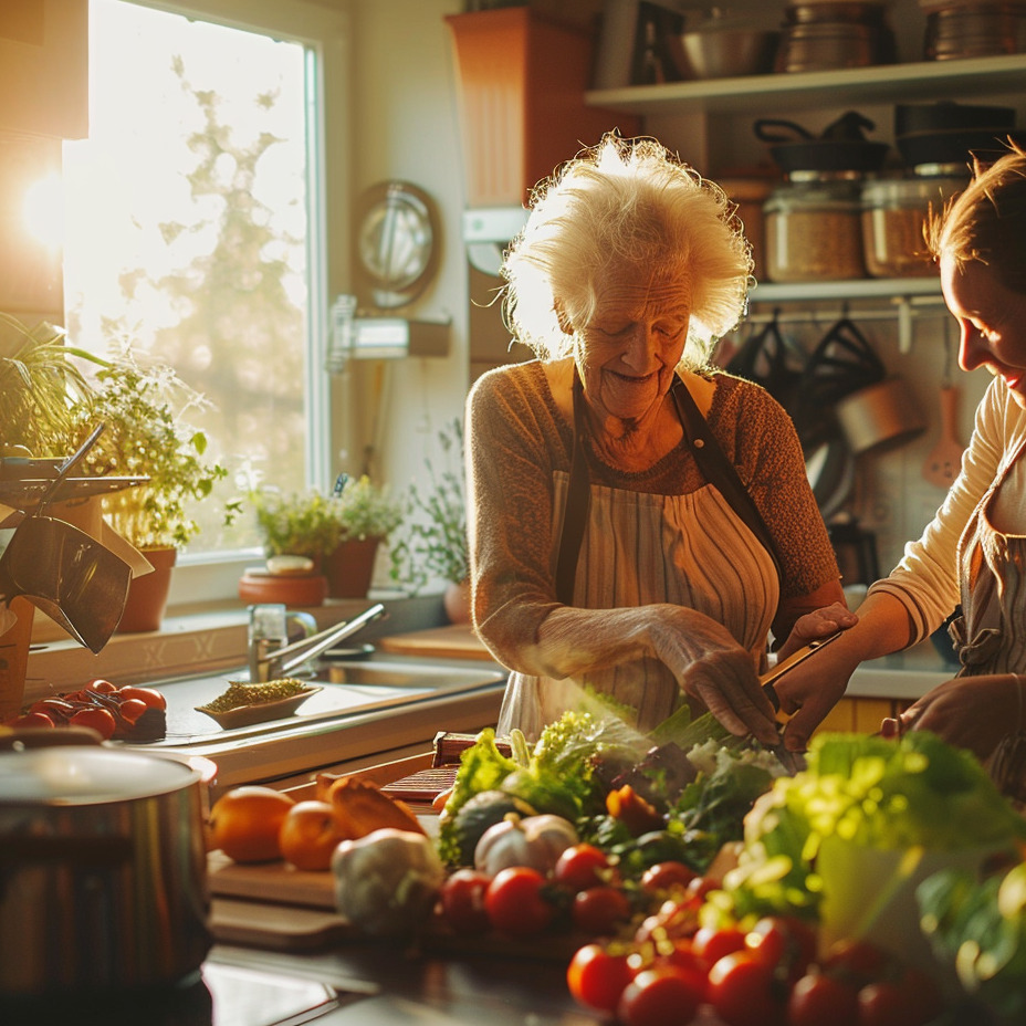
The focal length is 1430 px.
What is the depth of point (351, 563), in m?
3.318
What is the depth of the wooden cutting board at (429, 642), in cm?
312.3
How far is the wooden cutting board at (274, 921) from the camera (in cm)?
116.1
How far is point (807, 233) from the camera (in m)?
3.184
